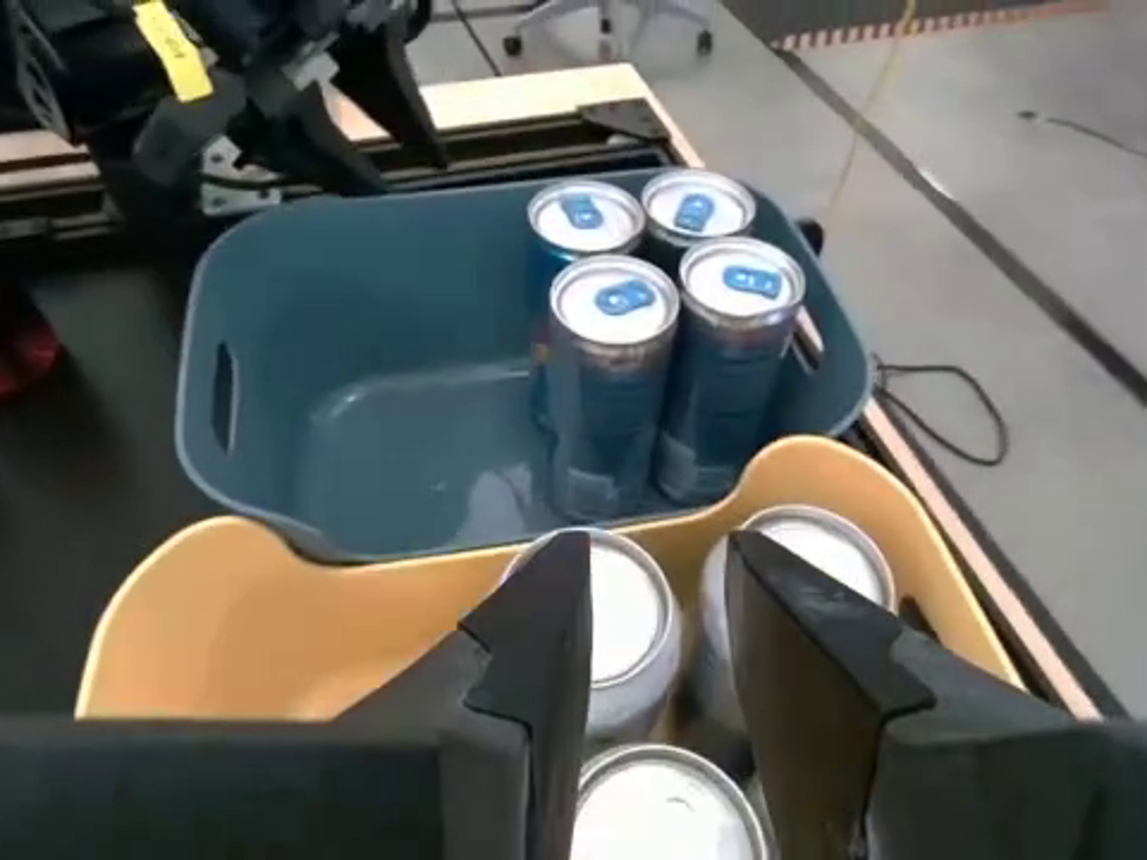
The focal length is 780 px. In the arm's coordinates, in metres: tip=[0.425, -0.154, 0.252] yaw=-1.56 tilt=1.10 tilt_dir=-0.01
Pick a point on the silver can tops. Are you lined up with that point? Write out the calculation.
Silver can tops: pixel (629, 607)
Spot straight below the gripper: below the image
Gap right in the image ≈ 0.009 m
Gap up in the image ≈ 0.064 m
Image right, in the arm's axes = (cos(yaw), sin(yaw)) = (cos(-1.56), sin(-1.56)) = (0.011, -1.000)
Image up, in the arm's axes = (-sin(yaw), cos(yaw)) = (1.000, 0.011)
Move = gap right * image right + gap up * image up = 0.009 * (0.011, -1.000) + 0.064 * (1.000, 0.011) = (0.064, -0.008) m
Target = tip + move = (0.425, -0.154) + (0.064, -0.008) = (0.489, -0.162) m
Length of the move = sqrt(0.064^2 + (-0.008)^2) = 0.064 m
Lined up (within 0.02 m)? 0.064 >= 0.02, so no
